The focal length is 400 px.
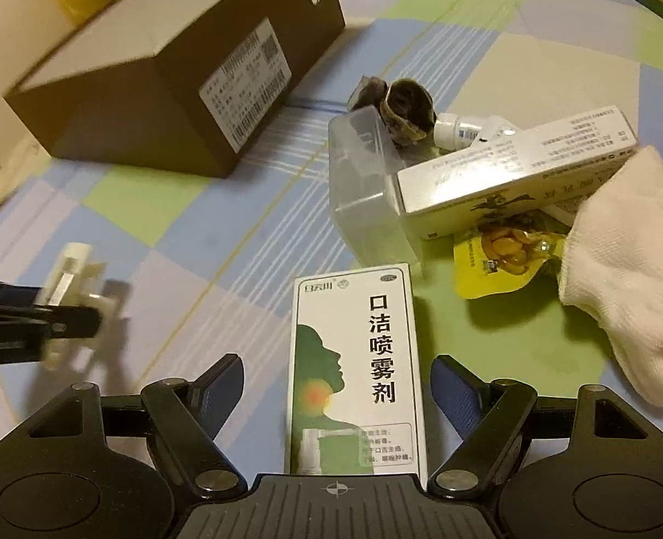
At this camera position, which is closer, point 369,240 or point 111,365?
point 369,240

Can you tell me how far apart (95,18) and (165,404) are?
22.14 inches

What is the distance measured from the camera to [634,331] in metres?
0.123

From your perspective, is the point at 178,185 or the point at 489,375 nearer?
the point at 489,375

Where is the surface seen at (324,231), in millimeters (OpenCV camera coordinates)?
(-4, -22, 242)

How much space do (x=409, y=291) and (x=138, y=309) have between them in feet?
0.577

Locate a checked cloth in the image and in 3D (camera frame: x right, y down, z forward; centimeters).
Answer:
(249, 236), at (-5.2, -2.1, 25.4)

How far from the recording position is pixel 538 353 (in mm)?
171

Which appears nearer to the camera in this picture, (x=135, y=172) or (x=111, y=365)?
(x=111, y=365)

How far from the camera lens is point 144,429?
0.082 meters

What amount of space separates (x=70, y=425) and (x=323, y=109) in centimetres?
29.4

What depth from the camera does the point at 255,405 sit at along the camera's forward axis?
18.9 cm

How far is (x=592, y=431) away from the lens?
6.2 centimetres

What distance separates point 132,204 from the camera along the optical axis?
0.308 m

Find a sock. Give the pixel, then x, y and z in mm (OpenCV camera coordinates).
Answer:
[649, 269], at (125, 1, 125)

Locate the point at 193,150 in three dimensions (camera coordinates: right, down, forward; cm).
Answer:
(-10.1, -8.7, 27.7)

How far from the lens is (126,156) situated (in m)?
0.332

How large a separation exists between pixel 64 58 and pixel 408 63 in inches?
16.67

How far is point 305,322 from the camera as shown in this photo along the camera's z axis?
0.171 meters
